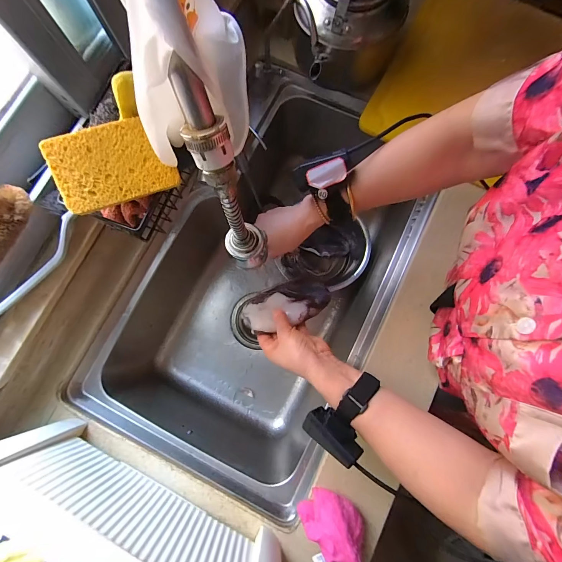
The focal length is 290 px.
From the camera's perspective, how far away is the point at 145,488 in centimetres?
38.9

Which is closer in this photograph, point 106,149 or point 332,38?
point 106,149

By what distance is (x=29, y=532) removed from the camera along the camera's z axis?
0.886 ft

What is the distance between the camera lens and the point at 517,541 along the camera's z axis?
0.218m

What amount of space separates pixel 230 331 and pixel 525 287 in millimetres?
599

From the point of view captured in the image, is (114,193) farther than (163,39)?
Yes

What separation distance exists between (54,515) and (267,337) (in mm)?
288

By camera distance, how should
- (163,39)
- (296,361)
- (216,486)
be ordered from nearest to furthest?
(163,39) → (296,361) → (216,486)

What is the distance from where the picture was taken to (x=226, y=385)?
687mm

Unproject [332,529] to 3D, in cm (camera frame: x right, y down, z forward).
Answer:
(6.7, 32.6, 37.9)

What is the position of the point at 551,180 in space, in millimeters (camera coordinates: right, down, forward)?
(197, -74, 216)

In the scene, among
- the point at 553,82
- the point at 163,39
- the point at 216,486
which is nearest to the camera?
the point at 163,39

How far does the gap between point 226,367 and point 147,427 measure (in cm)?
23.9

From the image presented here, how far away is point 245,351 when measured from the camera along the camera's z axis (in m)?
0.708

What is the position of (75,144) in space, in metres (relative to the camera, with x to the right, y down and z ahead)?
(-0.191, -0.126, 0.268)

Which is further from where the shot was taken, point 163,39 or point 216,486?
point 216,486

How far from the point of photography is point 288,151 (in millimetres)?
732

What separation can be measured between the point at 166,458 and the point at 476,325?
46.9 centimetres

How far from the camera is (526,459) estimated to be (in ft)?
0.673

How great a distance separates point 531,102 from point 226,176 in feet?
0.819

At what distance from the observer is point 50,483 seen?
311mm

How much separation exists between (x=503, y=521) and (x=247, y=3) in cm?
79.0

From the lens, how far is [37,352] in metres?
0.456
